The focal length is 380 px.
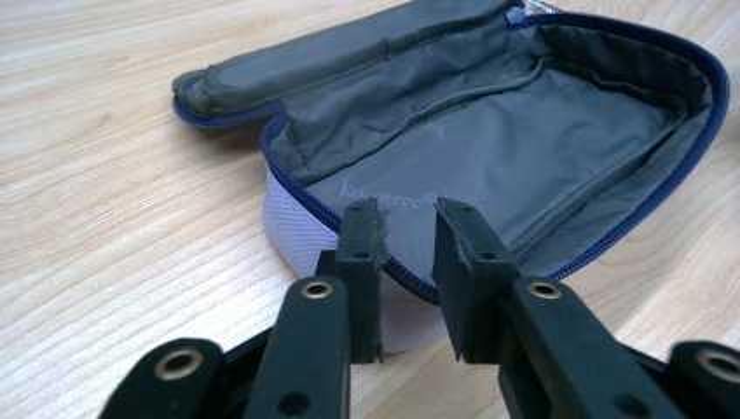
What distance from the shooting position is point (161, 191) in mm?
184

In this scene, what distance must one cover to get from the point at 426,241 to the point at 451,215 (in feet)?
0.23

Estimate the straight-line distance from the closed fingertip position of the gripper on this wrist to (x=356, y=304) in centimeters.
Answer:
3.9

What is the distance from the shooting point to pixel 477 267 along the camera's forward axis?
0.08 meters

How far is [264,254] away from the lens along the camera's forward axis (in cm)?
16.4

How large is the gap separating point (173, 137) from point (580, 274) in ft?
0.71

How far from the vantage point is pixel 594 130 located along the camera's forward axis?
21.6 centimetres

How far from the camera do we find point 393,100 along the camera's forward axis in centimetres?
21.7

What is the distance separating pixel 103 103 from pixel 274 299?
0.17 meters

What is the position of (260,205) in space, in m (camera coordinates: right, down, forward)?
(-0.052, -0.002, 0.181)

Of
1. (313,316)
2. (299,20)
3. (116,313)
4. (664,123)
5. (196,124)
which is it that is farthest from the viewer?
(299,20)

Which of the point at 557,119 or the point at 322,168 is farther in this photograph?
the point at 557,119

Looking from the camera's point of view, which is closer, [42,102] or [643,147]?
[643,147]

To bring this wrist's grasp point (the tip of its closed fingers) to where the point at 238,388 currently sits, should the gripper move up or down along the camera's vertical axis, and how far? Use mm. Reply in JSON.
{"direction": "down", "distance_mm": 23}

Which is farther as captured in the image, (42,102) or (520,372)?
(42,102)

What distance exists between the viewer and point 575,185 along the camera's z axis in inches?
7.47

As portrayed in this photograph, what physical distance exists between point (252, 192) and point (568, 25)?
0.729 ft

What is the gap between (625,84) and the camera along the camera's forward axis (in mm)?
230

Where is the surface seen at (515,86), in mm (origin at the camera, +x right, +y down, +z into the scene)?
(93, -79, 241)

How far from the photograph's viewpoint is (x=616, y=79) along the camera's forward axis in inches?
9.18

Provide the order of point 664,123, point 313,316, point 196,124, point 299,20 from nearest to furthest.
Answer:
point 313,316 < point 196,124 < point 664,123 < point 299,20

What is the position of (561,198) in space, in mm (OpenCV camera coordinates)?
(93, -6, 184)

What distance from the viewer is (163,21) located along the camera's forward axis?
0.29m

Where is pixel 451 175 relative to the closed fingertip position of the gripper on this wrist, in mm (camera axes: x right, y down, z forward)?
(32, -25, 80)

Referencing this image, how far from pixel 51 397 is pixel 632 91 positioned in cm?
31.5

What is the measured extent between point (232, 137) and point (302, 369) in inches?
7.17

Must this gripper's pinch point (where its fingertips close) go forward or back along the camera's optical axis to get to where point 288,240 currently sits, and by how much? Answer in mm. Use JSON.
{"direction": "forward", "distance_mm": 34}
